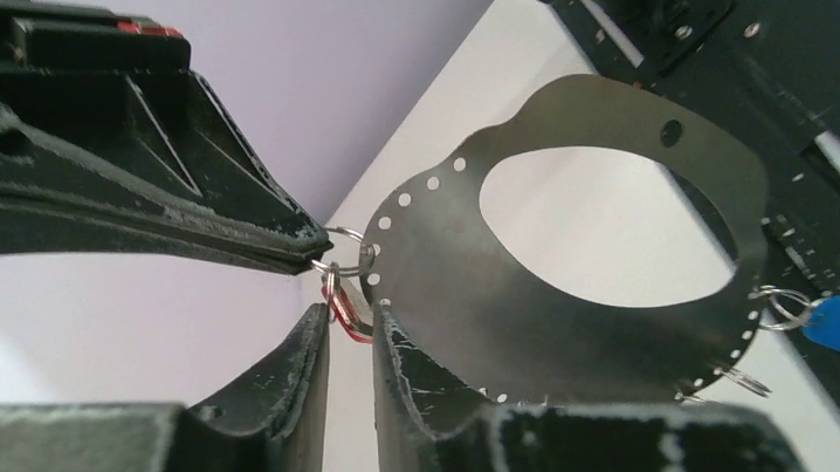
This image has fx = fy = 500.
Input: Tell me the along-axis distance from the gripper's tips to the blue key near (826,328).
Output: Roughly 3.0 in ahead of the tips.
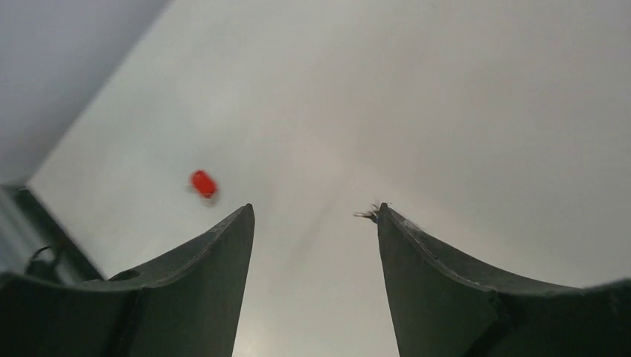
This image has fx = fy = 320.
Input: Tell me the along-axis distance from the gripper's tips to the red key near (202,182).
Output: Roughly 7.0 in ahead of the tips.
